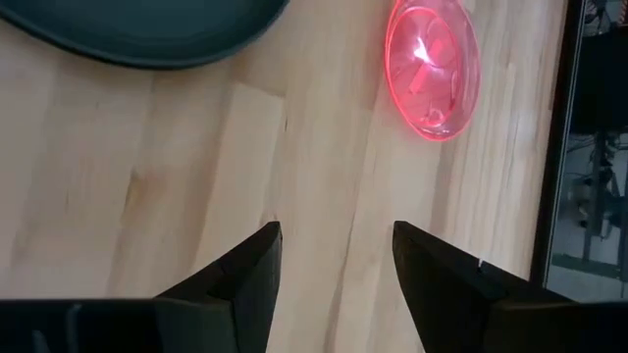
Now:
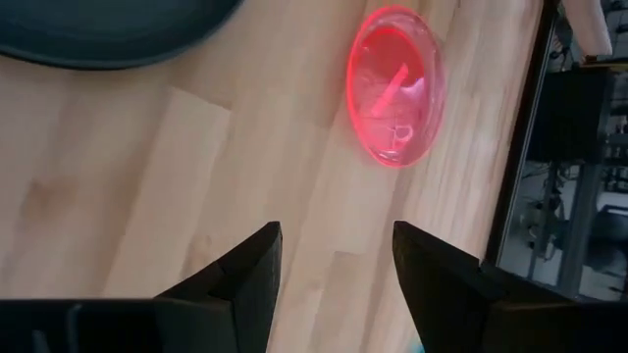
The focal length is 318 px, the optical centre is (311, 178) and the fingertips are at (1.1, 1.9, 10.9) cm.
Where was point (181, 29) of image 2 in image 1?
[238, 29]
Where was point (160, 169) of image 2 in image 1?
[229, 156]
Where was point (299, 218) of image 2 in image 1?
[353, 194]
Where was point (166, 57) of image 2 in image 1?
[226, 54]
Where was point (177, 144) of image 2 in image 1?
[241, 133]
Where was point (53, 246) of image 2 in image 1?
[152, 228]
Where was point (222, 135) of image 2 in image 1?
[278, 123]
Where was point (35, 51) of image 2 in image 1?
[119, 55]
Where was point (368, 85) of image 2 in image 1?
[404, 64]
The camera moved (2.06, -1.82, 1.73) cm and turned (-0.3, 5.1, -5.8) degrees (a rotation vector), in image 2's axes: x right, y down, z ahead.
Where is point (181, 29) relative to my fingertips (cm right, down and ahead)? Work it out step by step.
Same point in image 1: (238, 29)
Lens distortion: small
With the camera's turn undone = (238, 29) rotated by (0.3, -5.1, 5.8) degrees = (223, 15)
Shift in x = 223 - 181 = 42 px
Pixels from centre = 223 - 311 = -88 px
Depth = (focal length · move right - pixels from centre · move ahead) / shift = (318 · 2.06 - (-88) · 1.73) / 42 = (655.08 - (-152.24)) / 42 = 807.32 / 42 = 19.2 cm
Right of the camera ≈ -8.0 cm
Down from the camera ≈ -9.1 cm
Offset = (right, down, depth) - fingertips = (-8.0, -9.1, 19.2) - (1.1, 1.9, 10.9) = (-9.1, -11.0, 8.3) cm
Between the fingers? no
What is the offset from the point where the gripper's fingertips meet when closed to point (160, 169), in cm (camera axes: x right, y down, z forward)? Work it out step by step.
Same point in image 1: (229, 156)
Lens distortion: small
With the camera's turn undone = (229, 156) rotated by (0.3, -5.1, 5.8) degrees = (201, 144)
Shift in x = 201 - 160 = 41 px
Pixels from centre = 201 - 311 = -110 px
Depth = (focal length · move right - pixels from centre · move ahead) / shift = (318 · 2.06 - (-110) · 1.73) / 41 = (655.08 - (-190.3)) / 41 = 845.38 / 41 = 20.6 cm
Right of the camera = (x - centre x) · depth / focal length = (160 - 311) · 20.6 / 318 = -9.8 cm
Down from the camera = (y - centre y) · depth / focal length = (169 - 178) · 20.6 / 318 = -0.6 cm
Offset = (right, down, depth) - fingertips = (-9.8, -0.6, 20.6) - (1.1, 1.9, 10.9) = (-10.9, -2.5, 9.7) cm
Between the fingers? no
